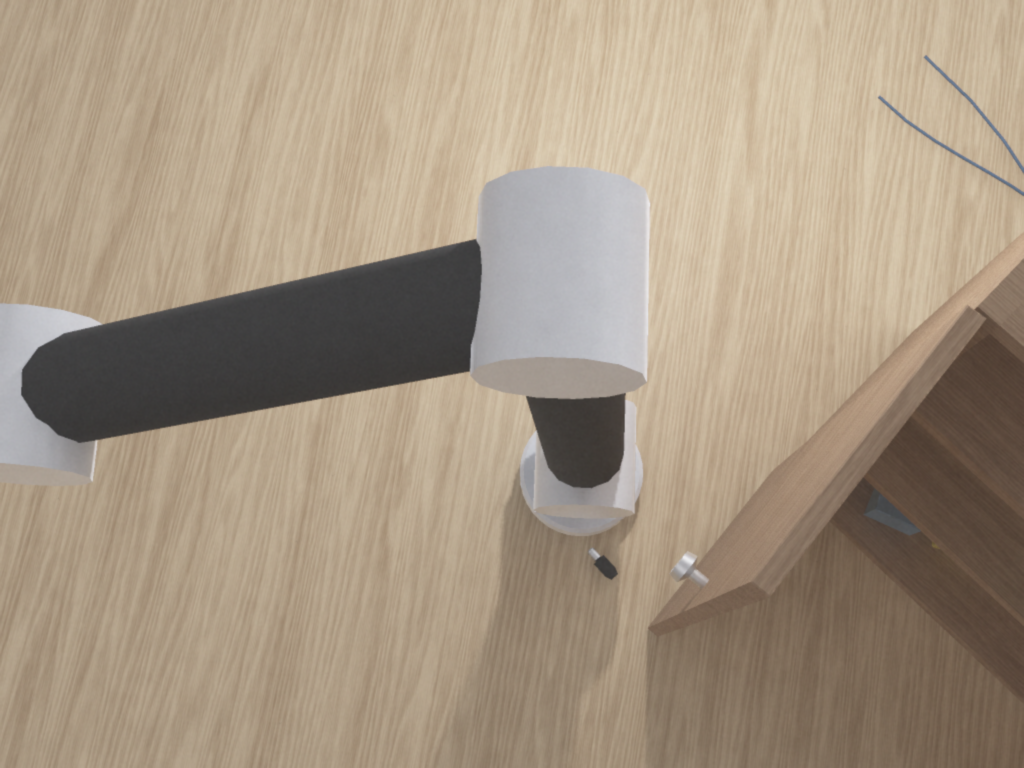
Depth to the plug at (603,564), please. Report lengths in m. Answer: 1.34
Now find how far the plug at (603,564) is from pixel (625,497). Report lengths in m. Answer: 0.14
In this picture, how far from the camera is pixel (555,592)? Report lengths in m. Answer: 1.35
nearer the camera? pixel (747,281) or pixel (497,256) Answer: pixel (497,256)
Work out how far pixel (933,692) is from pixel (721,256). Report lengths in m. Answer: 0.52
